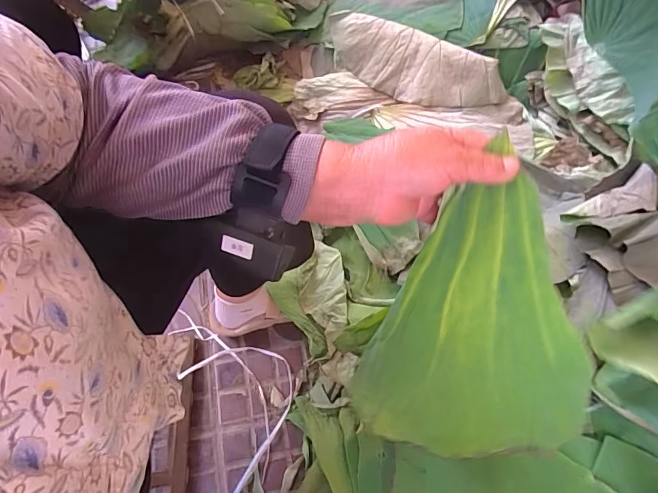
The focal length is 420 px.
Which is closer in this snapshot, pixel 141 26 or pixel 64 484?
pixel 64 484

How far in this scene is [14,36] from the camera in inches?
9.27

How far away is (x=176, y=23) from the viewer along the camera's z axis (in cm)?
84.7

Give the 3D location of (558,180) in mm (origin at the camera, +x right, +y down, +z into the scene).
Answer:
(355, -103, 649)

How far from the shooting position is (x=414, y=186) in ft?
0.907

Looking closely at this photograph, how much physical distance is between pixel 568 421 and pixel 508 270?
0.147 m

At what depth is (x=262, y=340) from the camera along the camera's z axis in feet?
2.320

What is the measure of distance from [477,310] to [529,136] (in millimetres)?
498

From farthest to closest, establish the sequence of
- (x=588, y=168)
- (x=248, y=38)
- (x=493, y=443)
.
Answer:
1. (x=248, y=38)
2. (x=588, y=168)
3. (x=493, y=443)

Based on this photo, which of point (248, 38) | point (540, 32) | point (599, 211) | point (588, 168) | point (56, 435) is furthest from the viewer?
point (248, 38)

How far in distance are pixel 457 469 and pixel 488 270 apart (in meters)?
0.315

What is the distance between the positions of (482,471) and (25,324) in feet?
1.631

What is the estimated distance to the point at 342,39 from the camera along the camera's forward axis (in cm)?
81.7

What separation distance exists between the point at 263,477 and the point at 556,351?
483mm

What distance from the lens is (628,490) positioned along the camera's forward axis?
453mm

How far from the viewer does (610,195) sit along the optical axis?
0.523 m

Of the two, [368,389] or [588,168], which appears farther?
[588,168]

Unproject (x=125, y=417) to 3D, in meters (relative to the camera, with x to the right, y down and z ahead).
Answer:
(-0.116, 0.098, 0.241)

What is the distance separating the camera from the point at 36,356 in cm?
17.6

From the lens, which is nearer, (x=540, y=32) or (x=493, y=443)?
(x=493, y=443)

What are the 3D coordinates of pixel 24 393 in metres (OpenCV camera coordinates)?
(-0.123, 0.060, 0.171)

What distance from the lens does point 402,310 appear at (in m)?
0.355

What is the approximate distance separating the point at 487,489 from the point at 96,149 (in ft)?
1.725
